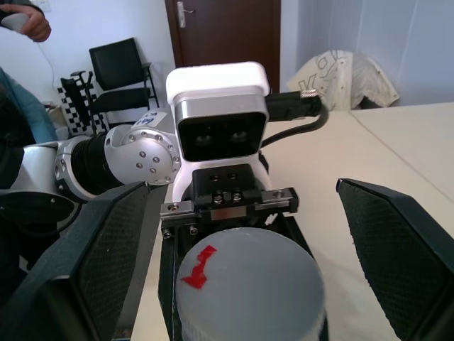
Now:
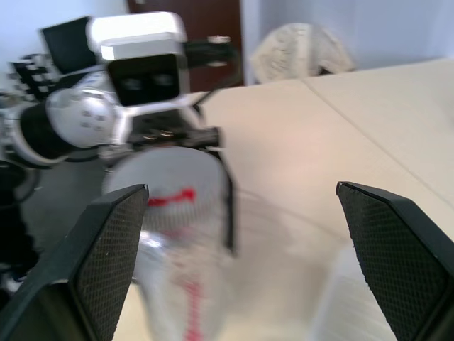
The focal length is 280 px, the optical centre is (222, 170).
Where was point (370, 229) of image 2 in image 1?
on the gripper
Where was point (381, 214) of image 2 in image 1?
on the gripper
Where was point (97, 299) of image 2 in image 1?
on the gripper
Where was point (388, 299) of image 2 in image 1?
on the gripper
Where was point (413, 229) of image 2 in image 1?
on the gripper
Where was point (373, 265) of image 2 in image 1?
on the gripper
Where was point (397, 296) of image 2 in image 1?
on the gripper
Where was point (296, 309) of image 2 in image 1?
out of view
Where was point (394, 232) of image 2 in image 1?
on the gripper
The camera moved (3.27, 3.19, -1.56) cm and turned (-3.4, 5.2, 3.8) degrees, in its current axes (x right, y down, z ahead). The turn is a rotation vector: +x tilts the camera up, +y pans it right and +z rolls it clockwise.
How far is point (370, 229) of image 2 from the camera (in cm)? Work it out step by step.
Same point in image 1: it moves with the camera, so can't triangulate
Depth by eye: about 8.1 cm
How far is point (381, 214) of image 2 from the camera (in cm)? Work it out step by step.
Same point in image 1: it moves with the camera, so can't triangulate
Depth by eye: about 7.5 cm
